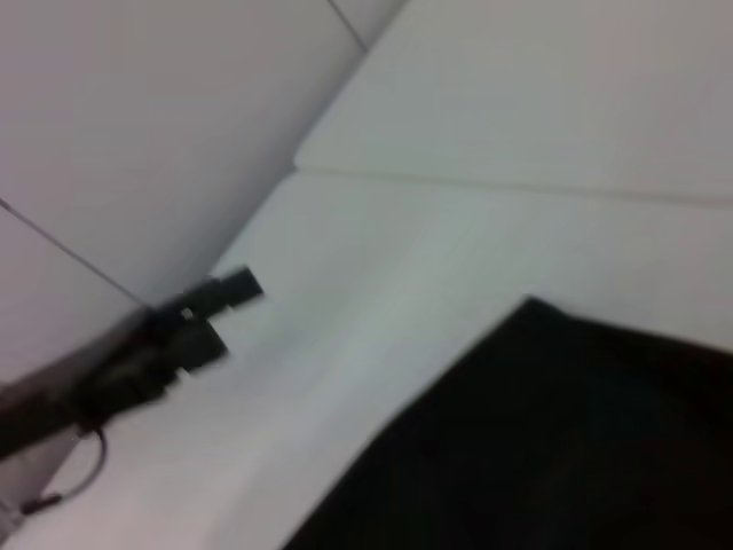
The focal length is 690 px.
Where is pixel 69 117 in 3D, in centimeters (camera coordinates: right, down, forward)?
(-29.0, -15.3, 67.0)

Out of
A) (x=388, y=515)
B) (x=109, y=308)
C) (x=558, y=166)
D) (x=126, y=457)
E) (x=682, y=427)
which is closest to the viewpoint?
(x=682, y=427)

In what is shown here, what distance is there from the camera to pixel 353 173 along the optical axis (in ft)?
2.23

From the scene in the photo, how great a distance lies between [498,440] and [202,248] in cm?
48.6

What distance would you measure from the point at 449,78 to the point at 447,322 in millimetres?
303

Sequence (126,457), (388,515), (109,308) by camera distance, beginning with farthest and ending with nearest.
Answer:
1. (109,308)
2. (126,457)
3. (388,515)

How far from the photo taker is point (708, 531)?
0.30m

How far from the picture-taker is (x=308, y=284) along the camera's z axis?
608 millimetres

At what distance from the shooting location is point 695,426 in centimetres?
33.4

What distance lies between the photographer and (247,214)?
31.65 inches

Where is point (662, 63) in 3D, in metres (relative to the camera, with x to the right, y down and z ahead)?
(0.212, -0.157, 0.514)

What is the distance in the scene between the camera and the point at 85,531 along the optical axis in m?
0.58

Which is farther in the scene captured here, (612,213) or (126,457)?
(126,457)

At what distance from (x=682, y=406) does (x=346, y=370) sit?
0.788 feet

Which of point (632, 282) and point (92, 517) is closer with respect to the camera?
point (632, 282)

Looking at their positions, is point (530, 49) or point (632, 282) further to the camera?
point (530, 49)

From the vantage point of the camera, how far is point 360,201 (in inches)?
25.30

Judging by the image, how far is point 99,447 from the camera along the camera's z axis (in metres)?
0.65

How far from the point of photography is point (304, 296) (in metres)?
0.60

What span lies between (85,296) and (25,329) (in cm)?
6.3

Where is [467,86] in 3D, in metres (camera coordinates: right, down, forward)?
(0.089, -0.179, 0.653)

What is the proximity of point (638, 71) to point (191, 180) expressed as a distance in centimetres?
46.2

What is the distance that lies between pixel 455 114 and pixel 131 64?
0.32m
